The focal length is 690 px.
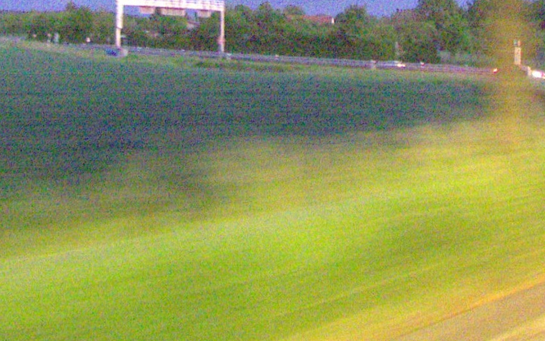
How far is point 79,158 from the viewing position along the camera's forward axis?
15892 mm

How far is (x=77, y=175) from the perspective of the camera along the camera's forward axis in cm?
1412

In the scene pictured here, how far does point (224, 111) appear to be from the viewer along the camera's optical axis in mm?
26009

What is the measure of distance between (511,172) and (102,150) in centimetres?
1272

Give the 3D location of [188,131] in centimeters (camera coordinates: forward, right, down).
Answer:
(2105, -257, -116)

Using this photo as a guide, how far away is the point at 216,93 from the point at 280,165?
23.0 metres

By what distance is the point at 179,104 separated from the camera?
29831 mm

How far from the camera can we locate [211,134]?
65.8 ft

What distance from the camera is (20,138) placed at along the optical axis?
1892 cm

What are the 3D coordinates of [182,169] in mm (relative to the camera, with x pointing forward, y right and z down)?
(14857, -1940, -32)

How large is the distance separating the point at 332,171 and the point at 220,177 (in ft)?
8.64

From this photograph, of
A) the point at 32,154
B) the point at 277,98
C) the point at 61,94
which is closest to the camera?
the point at 32,154

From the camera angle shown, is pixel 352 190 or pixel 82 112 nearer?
pixel 352 190

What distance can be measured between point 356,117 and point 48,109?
12.3 m

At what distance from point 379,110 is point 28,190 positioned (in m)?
17.5

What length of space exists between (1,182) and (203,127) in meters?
9.20

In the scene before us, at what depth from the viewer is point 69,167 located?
591 inches

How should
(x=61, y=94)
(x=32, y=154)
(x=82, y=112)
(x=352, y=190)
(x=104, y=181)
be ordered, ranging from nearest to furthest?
1. (x=104, y=181)
2. (x=352, y=190)
3. (x=32, y=154)
4. (x=82, y=112)
5. (x=61, y=94)

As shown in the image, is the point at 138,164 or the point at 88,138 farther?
the point at 88,138

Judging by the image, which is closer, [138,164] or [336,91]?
[138,164]

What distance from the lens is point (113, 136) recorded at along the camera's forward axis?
19.9 meters

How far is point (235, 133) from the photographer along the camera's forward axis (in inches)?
808

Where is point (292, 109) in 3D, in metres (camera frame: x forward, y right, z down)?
(27.58, 0.79, -2.39)
